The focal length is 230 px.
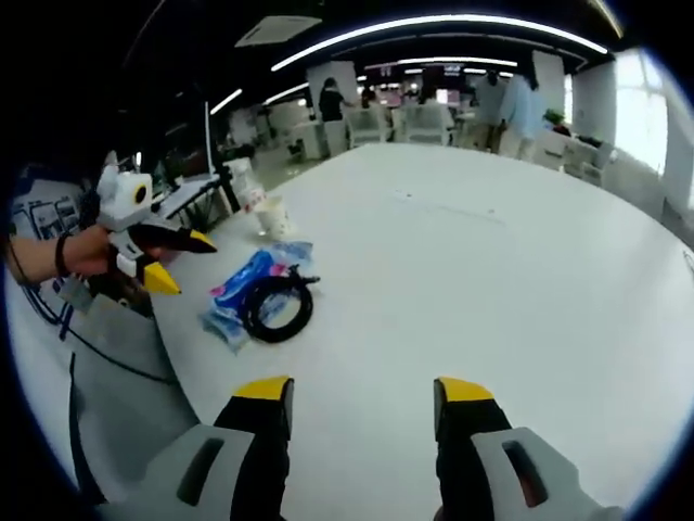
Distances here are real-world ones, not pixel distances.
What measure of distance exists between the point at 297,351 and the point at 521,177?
2.566ft

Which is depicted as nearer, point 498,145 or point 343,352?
point 343,352

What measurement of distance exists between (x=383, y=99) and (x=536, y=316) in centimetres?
359.5

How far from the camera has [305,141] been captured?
11.732 ft

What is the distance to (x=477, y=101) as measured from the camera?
1.747 m

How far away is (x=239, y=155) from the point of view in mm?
3962

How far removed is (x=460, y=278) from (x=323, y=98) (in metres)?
3.563

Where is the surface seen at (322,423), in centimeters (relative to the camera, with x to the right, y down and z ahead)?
(-3.4, 15.4, 19.4)

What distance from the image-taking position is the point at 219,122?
134.00 inches

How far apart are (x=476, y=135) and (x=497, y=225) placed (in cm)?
262.1

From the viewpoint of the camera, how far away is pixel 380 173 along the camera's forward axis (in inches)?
26.83

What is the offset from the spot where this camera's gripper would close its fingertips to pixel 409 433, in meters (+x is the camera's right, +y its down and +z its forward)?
(0.039, 0.098, 0.046)

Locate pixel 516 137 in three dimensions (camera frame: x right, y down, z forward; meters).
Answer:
(1.565, -1.310, 1.548)

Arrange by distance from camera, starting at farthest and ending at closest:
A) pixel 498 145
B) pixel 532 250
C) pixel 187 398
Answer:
1. pixel 498 145
2. pixel 532 250
3. pixel 187 398

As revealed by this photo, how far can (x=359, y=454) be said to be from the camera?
6.52 inches

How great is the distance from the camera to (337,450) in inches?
6.71

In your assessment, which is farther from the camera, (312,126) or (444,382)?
(312,126)

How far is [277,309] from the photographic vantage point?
0.317 meters

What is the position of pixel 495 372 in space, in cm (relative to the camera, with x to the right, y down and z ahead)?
(14.9, 10.9, 19.7)

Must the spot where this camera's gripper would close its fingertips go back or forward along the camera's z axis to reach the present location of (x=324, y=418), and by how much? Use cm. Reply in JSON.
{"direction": "forward", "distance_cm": 7.1}

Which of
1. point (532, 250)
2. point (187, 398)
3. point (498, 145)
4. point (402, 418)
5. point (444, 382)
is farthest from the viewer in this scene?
point (498, 145)

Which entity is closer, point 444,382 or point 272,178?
point 444,382

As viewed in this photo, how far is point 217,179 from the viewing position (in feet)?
1.808

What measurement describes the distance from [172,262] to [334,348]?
0.608 m

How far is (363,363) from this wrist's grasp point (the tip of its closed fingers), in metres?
0.123

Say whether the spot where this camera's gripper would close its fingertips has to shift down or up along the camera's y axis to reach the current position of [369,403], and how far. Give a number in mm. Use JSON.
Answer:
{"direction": "down", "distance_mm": 78}

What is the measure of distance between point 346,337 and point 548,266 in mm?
343
